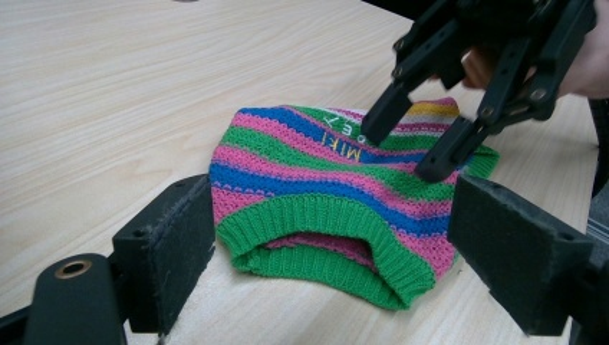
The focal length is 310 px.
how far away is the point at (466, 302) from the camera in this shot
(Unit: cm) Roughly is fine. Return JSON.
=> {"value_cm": 17}
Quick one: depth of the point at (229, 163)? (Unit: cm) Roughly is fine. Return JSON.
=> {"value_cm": 19}
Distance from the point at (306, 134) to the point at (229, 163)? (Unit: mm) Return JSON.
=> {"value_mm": 60}
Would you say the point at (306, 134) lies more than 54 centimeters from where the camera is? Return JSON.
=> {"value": false}
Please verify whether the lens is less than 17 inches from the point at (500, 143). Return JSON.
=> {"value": true}
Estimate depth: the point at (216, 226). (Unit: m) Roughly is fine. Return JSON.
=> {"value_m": 0.17}
